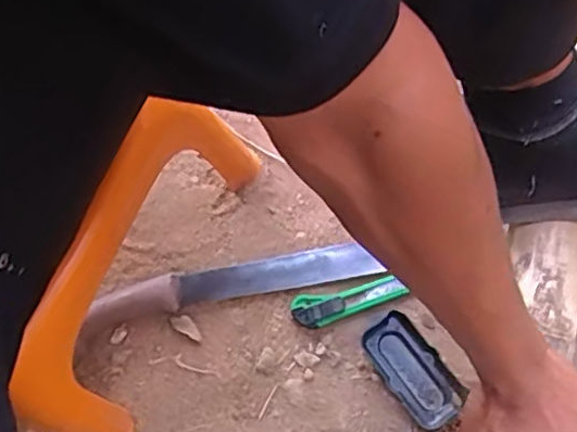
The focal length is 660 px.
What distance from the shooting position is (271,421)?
0.602 m

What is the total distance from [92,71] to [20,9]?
0.032 metres

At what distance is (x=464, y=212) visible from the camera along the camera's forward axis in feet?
0.942

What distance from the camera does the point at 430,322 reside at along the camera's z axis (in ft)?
1.995

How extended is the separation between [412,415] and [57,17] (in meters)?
0.451

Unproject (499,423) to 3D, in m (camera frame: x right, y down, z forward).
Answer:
(0.136, 0.134, 0.402)

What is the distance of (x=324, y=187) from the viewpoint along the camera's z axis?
11.47 inches

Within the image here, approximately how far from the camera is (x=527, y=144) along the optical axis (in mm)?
404

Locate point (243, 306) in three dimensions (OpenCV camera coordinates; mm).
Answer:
(-41, 90, 640)

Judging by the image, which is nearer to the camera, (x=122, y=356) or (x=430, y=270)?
(x=430, y=270)

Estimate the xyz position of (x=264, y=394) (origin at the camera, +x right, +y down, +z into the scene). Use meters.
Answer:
(-0.020, 0.169, 0.610)

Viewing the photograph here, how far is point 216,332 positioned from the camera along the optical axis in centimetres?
63.1

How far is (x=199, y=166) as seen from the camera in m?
0.699

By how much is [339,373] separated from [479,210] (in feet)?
1.140

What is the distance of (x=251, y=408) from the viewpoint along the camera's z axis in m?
0.608

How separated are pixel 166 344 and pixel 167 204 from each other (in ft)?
0.480

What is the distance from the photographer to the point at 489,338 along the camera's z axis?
1.145 ft

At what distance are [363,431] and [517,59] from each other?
0.352m

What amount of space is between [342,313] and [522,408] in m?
0.240
